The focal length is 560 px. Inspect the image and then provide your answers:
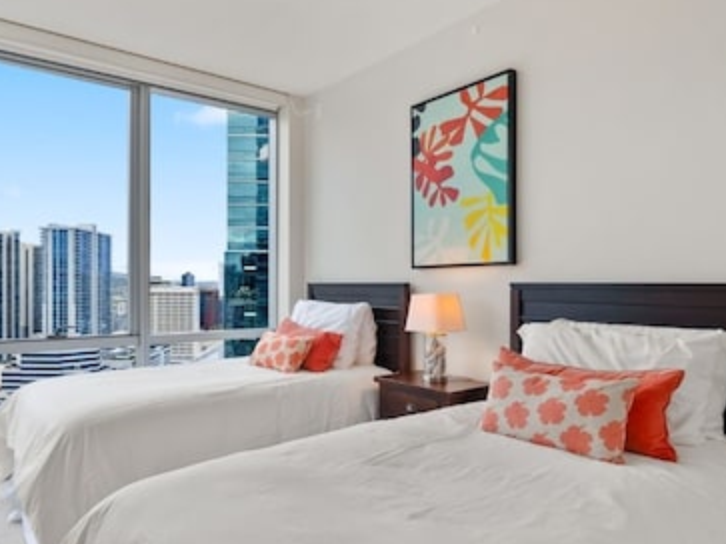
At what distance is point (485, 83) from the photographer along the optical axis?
10.6 ft

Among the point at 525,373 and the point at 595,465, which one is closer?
the point at 595,465

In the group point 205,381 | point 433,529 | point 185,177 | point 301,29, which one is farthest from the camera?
point 185,177

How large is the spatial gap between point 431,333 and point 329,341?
2.12ft

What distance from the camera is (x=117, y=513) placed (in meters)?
1.34

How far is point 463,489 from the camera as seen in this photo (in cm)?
154

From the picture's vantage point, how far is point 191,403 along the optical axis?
248 centimetres

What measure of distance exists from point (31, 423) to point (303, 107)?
325 cm

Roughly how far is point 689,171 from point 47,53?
359 centimetres

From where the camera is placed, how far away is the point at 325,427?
296cm

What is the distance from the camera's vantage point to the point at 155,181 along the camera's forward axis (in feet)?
13.4

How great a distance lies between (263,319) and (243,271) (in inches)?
17.4

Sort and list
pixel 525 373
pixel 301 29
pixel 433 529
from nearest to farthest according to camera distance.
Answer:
pixel 433 529, pixel 525 373, pixel 301 29

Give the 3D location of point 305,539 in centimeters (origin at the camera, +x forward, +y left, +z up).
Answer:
(117, 13, -57)

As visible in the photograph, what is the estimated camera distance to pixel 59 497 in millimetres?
2101

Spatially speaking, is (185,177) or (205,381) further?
(185,177)

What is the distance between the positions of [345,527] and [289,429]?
5.21 feet

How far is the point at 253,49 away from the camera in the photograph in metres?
3.72

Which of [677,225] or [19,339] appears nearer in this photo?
[677,225]

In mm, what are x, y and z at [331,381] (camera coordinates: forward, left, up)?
(3098, 192, -609)

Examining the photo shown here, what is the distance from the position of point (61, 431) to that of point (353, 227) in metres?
2.54

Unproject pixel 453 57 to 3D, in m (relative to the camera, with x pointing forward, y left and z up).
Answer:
(3.46, -0.52, 1.29)

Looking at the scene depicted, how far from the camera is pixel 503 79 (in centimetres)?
312
